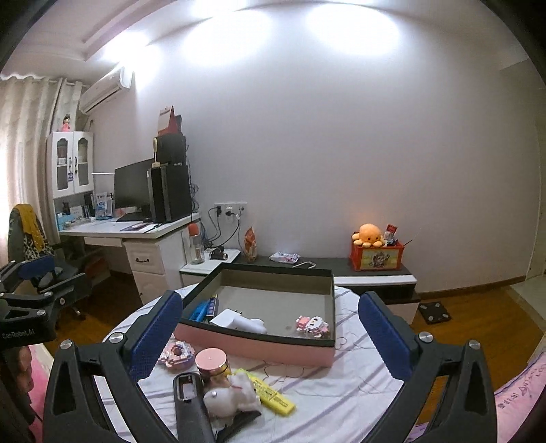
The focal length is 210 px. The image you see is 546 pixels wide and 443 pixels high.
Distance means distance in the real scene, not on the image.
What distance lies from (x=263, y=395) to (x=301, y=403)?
2.00 inches

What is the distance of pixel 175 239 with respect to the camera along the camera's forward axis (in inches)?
48.10

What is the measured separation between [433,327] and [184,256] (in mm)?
1815

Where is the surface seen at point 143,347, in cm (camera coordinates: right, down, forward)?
(-5.0, 4.5, 6.4)

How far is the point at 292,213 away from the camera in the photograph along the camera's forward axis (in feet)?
4.639

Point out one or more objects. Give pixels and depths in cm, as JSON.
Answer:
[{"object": "yellow pack", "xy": [273, 395], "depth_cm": 21.3}, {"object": "white plush", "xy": [229, 399], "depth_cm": 18.5}, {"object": "rose-capped jar", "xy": [212, 363], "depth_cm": 23.2}, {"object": "pink brick toy", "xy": [312, 324], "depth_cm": 32.9}]

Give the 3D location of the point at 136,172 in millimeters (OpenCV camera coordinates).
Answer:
(-1045, -481, 1381)

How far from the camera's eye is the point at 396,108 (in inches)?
42.07

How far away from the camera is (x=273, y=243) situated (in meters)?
1.496

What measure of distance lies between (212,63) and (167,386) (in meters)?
1.845

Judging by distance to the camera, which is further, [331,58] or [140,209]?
[140,209]

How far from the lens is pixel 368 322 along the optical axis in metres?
0.091

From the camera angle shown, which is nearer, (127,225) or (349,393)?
(349,393)

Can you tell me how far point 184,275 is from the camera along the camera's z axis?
125.1cm

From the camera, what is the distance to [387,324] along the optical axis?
0.243ft

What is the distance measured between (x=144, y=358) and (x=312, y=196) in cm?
137.0

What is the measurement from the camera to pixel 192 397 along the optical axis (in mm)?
199

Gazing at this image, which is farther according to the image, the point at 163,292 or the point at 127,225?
the point at 127,225
